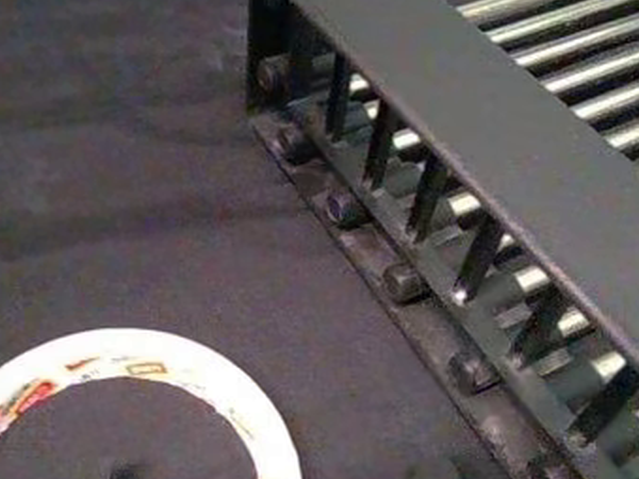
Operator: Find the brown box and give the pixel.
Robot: I can't spot any brown box.
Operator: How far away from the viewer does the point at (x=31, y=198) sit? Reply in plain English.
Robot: The camera is separated from the point at (x=31, y=198) by 240 millimetres.
